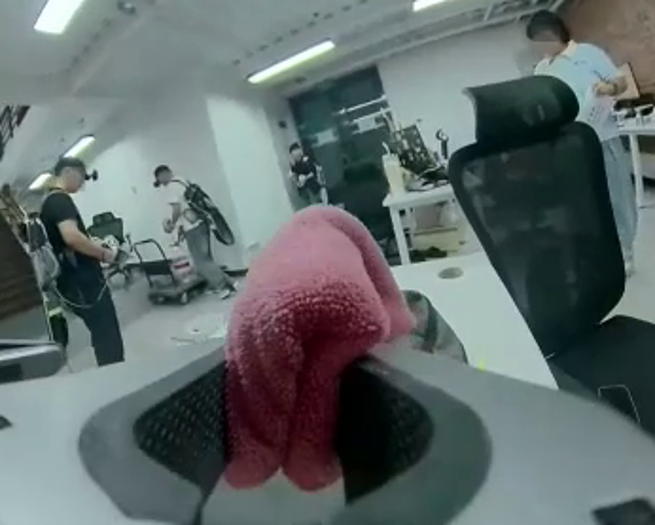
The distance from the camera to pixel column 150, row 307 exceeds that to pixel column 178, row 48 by 78 centimetres.
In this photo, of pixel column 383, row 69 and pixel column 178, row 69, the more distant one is pixel column 383, row 69.
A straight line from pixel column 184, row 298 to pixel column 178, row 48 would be 294 centimetres long.
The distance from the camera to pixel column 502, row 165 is 61 centimetres.
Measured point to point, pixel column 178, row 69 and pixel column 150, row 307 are 307 centimetres apart.
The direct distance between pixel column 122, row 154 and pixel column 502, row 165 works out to 490 centimetres.
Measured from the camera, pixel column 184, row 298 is 312 centimetres away.
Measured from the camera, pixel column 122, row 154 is 358 centimetres away.
